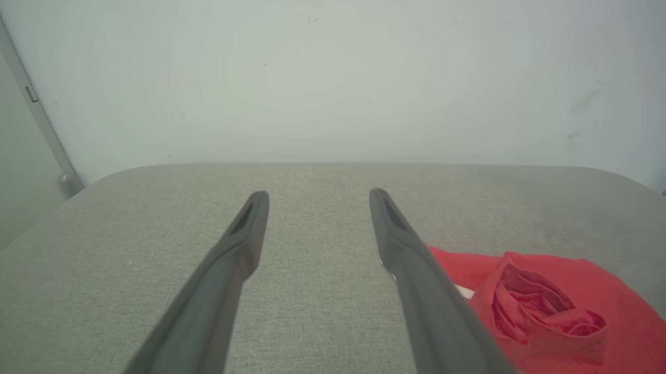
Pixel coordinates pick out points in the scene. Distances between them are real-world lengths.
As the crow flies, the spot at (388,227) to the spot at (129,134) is 80 centimeters.
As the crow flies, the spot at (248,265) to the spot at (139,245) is 29 centimeters.
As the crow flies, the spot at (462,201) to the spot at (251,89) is 51 centimeters.
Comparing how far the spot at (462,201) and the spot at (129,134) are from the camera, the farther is the spot at (129,134).
